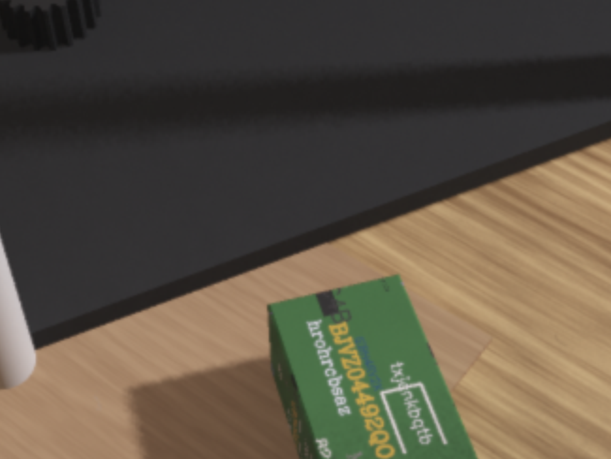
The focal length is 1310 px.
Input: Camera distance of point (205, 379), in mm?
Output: The camera sees point (205, 379) at a depth of 418 mm.
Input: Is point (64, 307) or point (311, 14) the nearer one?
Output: Depth-wise, of point (64, 307) and point (311, 14), the nearer is point (64, 307).
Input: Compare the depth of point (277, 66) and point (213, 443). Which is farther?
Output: Of point (277, 66) and point (213, 443), the more distant from the viewpoint is point (277, 66).
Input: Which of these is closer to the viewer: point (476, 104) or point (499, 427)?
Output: Of the two, point (476, 104) and point (499, 427), the one nearest the camera is point (499, 427).
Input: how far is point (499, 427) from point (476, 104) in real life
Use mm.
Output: Point (476, 104) and point (499, 427) sit about 122 mm from each other.
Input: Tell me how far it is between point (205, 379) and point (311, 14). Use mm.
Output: The vector from point (205, 379) to point (311, 14) has a length of 160 mm.
